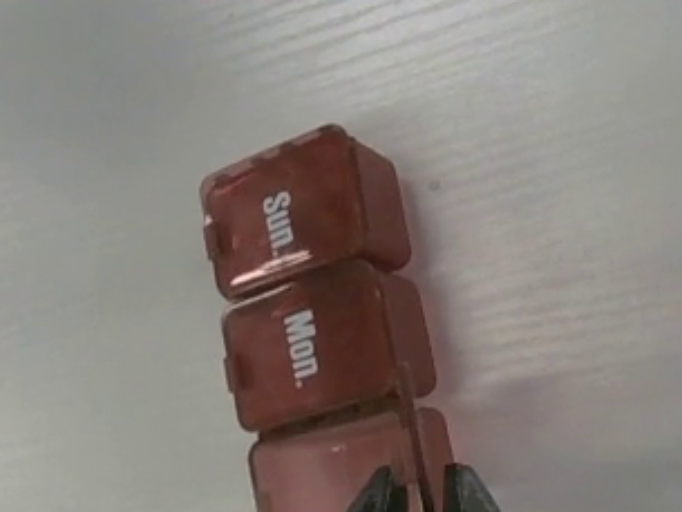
If you measured straight from pixel (399, 392) to pixel (423, 233) with a ruler, what would you get? No need to be exact.
=> 2 in
does pixel (25, 477) sit further than 20 in away from the lens
Reply YES or NO.
=> NO
pixel (370, 220) or pixel (215, 298) nearer to camera
=> pixel (370, 220)
Estimate the distance that separates pixel (25, 477) and pixel (370, 220). No need to be exact.
=> 5 in
Based on this photo, what's the distance between pixel (215, 298) and pixel (526, 155)? No need to be exact.
=> 3 in
What's the camera's distance to pixel (526, 155)? No need to be exact.
=> 8 in
Quick one: depth of pixel (399, 392)? No need to be exact.
=> 7 in
How far is pixel (423, 233) from me, looking through this camera? No need to be exact.
=> 8 in
